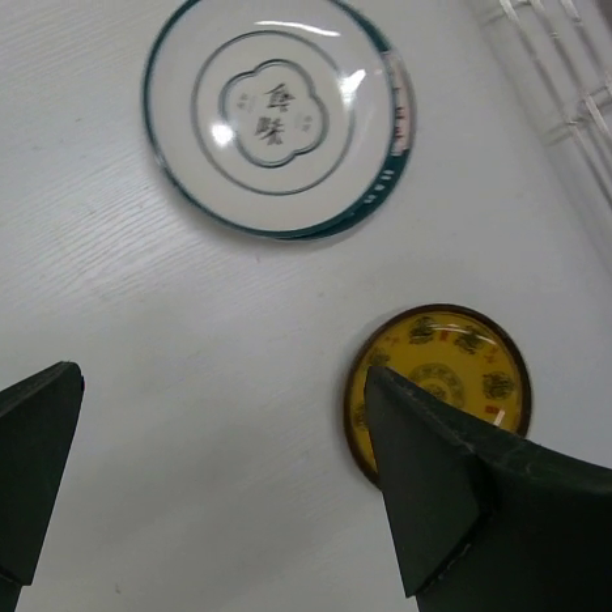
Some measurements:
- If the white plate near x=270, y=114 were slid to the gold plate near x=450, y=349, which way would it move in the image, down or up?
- down
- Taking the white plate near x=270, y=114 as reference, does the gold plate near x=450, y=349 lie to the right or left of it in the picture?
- right
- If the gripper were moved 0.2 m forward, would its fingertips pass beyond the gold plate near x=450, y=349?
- yep
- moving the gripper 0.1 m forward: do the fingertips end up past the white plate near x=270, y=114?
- nope
